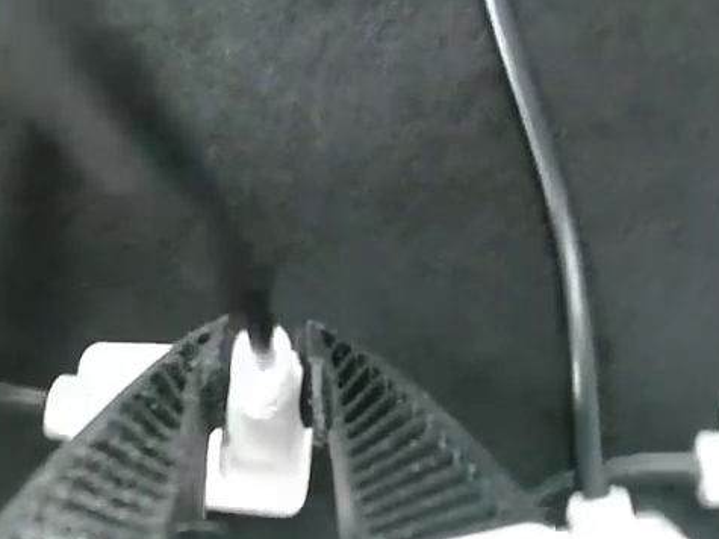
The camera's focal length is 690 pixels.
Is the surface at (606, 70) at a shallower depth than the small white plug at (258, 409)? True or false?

False.

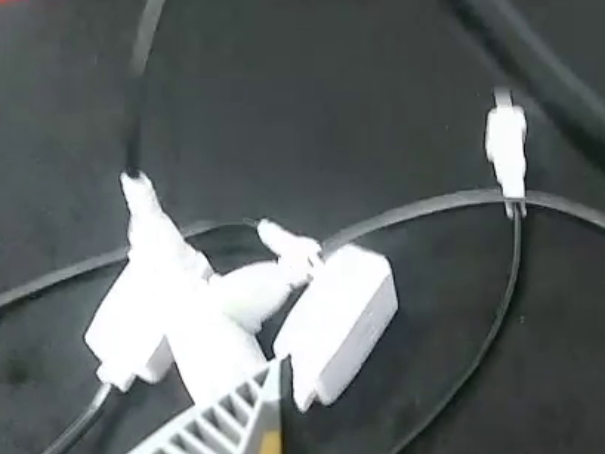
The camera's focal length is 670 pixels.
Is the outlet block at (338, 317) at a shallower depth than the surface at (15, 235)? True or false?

True.

